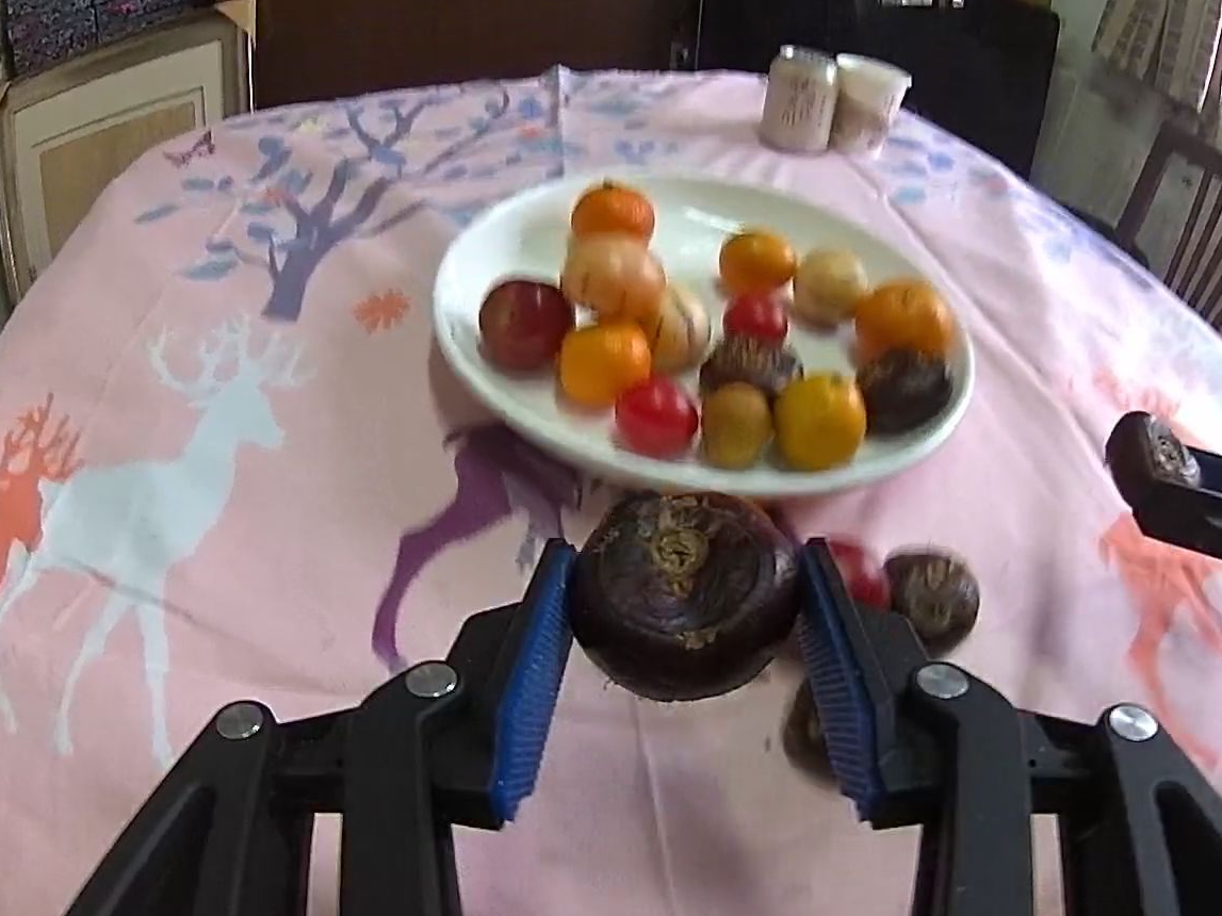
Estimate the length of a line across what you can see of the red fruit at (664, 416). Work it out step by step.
Real size ≈ 3.0 cm
Opposite edges: (621, 438), (693, 402)
Apparent size = sqrt((693 - 621)^2 + (438 - 402)^2) = 80 px
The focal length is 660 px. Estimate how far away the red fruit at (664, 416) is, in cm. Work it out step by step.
Distance = focal length * real size / apparent size = 660 * 3.0 / 80 = 24.8 cm
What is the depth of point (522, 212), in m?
0.342
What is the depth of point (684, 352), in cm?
28.1
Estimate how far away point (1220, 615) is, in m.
0.212
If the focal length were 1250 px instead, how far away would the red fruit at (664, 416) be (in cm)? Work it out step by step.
Distance = focal length * real size / apparent size = 1250 * 3.0 / 80 = 46.9 cm
